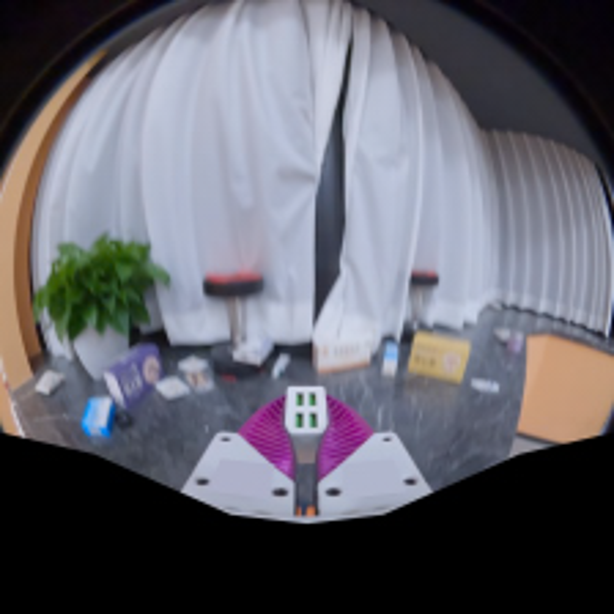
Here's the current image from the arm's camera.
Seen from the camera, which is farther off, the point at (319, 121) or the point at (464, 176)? the point at (464, 176)
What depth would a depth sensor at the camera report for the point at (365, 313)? 71.3 centimeters
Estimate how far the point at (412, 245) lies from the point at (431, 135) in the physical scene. 51.6 centimeters
